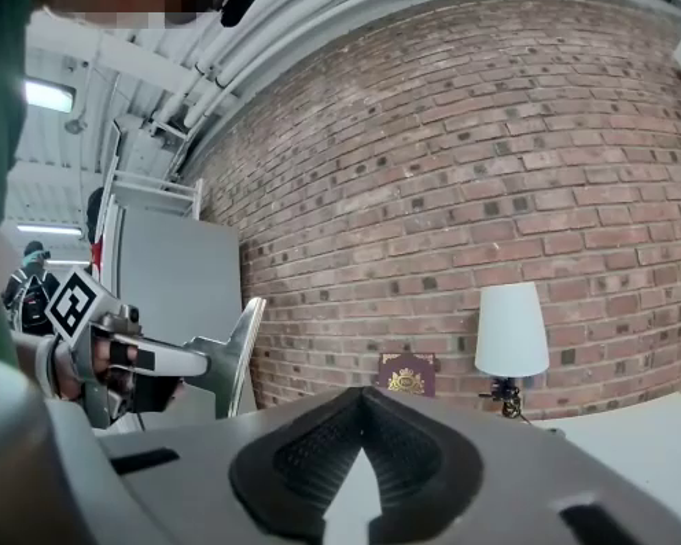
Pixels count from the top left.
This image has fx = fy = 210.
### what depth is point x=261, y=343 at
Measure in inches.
36.7 inches

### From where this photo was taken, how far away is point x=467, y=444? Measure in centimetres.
4.0 centimetres

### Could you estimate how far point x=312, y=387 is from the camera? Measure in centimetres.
75.5 centimetres

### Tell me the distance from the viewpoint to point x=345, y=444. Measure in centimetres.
7.5 centimetres

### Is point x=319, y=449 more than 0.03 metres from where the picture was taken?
yes

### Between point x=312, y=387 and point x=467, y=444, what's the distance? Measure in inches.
33.0 inches

